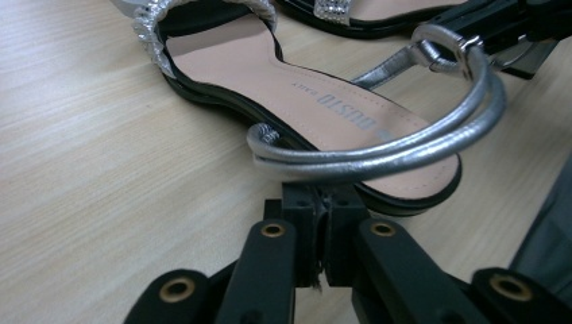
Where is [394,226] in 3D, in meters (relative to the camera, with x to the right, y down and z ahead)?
(0.027, 0.016, 0.071)

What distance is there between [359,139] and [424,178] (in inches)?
0.90

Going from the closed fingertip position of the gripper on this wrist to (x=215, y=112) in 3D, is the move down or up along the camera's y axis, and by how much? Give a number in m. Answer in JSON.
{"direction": "up", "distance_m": 0.038}

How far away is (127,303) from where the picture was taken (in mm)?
112

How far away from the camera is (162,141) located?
0.533 ft

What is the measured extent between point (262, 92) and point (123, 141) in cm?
8.3

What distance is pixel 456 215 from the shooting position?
15.8 centimetres

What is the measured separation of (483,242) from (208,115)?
168mm

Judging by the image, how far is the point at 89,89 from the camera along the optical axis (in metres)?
0.18

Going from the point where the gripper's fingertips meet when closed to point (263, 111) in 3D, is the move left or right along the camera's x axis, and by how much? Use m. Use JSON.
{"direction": "left", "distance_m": 0.019}

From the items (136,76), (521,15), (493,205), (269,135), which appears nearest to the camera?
(269,135)

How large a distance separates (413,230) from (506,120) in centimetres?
13.9

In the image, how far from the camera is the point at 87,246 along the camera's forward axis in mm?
123

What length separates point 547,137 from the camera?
213 mm

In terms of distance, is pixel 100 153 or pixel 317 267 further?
pixel 100 153

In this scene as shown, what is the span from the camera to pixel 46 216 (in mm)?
128

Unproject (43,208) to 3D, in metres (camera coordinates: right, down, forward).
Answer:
(-0.108, 0.021, 0.130)

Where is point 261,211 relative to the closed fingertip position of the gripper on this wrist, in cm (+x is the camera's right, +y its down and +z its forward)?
(-2.2, 1.7, 3.0)

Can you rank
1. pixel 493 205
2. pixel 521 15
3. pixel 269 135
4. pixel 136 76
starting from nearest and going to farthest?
pixel 269 135 → pixel 521 15 → pixel 493 205 → pixel 136 76

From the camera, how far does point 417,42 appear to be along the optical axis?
0.514 ft

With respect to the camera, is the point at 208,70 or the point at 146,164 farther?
the point at 208,70

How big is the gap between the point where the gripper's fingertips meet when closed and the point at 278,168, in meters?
0.03

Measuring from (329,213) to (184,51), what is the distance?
15.8cm

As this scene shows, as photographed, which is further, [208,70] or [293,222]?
[208,70]

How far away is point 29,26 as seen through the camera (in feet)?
0.69

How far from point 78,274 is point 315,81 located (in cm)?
13.0

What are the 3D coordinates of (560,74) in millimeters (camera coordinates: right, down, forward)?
(257, -82, 272)
